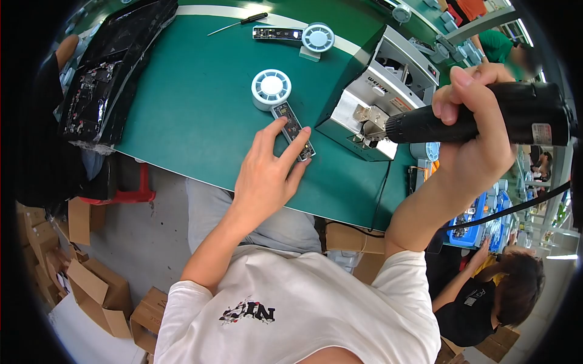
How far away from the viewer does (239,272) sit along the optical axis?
367 mm

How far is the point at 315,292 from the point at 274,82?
0.338 metres

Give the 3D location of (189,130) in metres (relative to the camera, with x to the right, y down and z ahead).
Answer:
(-0.195, -0.094, 0.271)

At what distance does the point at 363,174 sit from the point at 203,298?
1.258ft

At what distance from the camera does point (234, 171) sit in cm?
29.0

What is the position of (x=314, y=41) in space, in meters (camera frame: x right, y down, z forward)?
(0.022, -0.256, 0.262)

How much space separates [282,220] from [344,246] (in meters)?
0.473

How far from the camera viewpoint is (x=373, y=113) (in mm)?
233

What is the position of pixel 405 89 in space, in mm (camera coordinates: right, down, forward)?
(137, -125, 196)

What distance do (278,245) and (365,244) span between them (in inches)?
20.59

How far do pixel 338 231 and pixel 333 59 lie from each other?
0.704m

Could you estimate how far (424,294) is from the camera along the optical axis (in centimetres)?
21.0

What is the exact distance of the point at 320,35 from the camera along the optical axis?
25.2cm

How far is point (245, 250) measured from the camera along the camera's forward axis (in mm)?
435

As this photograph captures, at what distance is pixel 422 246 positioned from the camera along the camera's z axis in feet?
0.847

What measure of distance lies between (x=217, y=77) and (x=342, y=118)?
0.774ft

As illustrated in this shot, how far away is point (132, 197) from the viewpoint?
29.07 inches

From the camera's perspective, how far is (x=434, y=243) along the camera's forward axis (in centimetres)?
39.0
